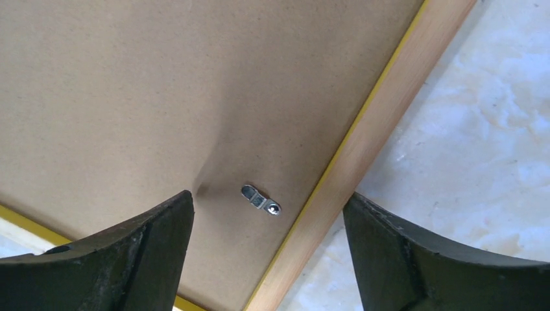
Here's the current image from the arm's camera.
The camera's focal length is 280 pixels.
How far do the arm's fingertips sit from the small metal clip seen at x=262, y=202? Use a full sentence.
The separation between the fingertips and the small metal clip seen at x=262, y=202 measures 0.7 centimeters.

